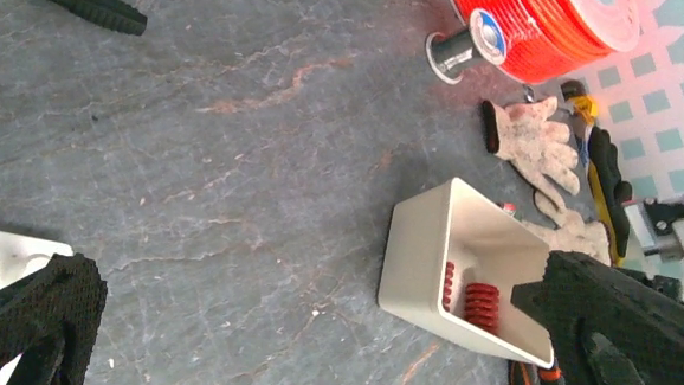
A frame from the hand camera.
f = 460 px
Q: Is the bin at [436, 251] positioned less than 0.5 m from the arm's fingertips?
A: Yes.
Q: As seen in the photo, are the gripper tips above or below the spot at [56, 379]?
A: Above.
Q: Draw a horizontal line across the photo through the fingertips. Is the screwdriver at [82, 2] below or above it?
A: Above.
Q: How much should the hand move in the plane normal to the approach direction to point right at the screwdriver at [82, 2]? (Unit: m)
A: 0.159 m left, 0.022 m up.
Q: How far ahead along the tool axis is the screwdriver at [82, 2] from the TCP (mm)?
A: Roughly 229 mm.
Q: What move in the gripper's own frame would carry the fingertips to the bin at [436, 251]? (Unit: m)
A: 0.082 m right, 0.159 m down, 0.208 m forward.
